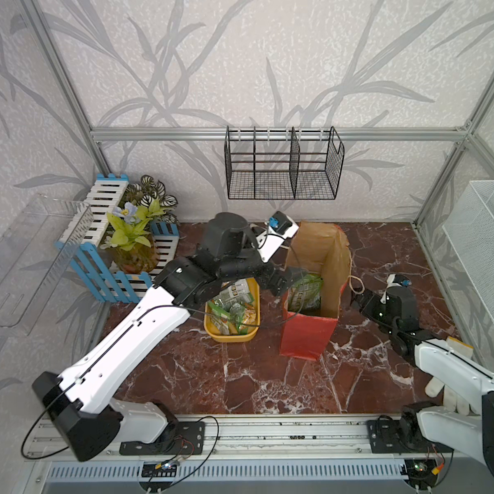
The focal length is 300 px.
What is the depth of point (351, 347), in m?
0.91
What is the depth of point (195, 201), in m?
1.22
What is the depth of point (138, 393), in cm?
82.4
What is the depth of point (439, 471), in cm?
70.7
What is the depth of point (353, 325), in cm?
94.6
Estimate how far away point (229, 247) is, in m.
0.50
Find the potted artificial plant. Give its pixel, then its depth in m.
(132, 238), 0.851 m
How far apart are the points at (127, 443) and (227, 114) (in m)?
0.94
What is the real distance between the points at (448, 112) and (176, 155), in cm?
88.0
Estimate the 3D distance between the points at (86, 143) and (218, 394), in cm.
86.1
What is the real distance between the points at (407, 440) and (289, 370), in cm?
31.9
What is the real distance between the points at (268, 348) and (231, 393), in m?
0.16
